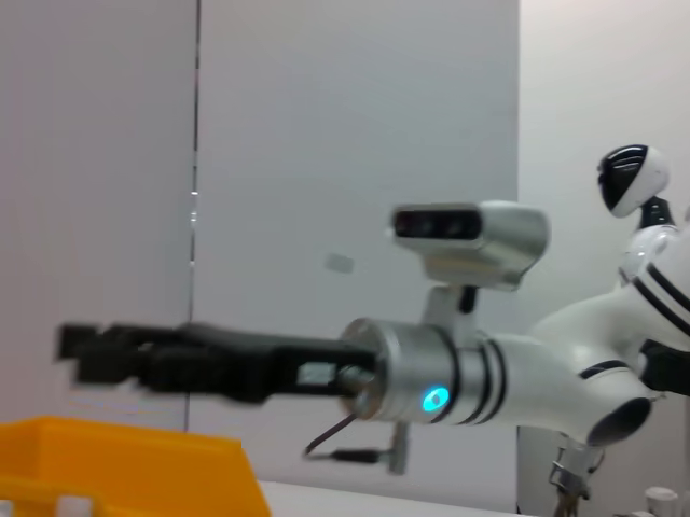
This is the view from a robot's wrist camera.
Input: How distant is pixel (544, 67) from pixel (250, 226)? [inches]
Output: 86.7 inches
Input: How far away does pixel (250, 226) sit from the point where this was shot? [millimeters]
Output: 824 millimeters
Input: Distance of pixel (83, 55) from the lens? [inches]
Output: 26.3 inches
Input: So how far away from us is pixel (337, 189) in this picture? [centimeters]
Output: 79.7 centimeters
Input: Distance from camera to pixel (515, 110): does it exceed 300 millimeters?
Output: Yes
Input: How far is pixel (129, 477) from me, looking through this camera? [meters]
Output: 0.491 meters
